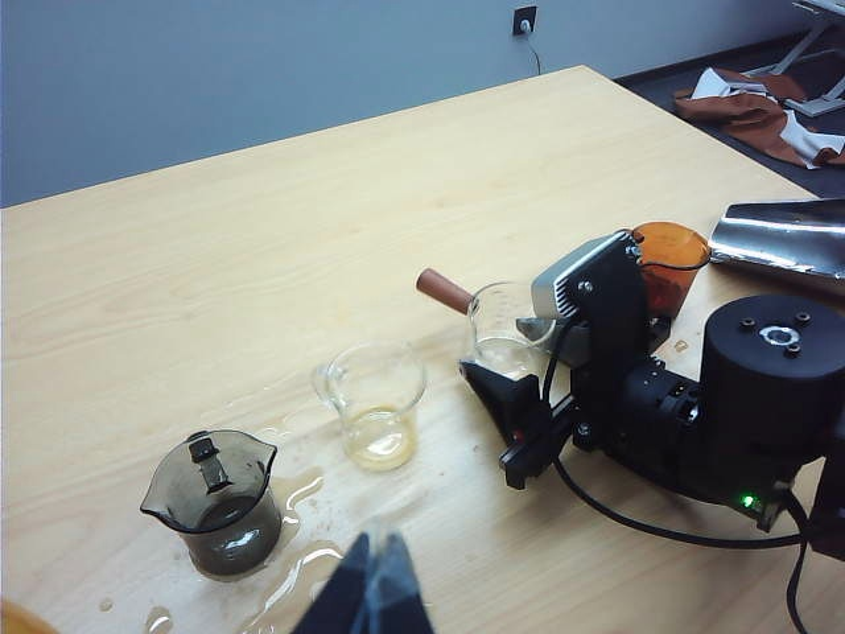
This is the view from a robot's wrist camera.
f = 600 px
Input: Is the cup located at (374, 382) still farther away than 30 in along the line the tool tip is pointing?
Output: no
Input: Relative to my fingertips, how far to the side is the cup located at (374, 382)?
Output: left 3.6 cm
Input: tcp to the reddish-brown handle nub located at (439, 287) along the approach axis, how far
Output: 32.6 cm
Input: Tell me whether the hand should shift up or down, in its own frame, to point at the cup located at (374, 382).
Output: down
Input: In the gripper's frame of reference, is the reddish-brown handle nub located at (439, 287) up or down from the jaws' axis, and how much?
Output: down 11.1 cm
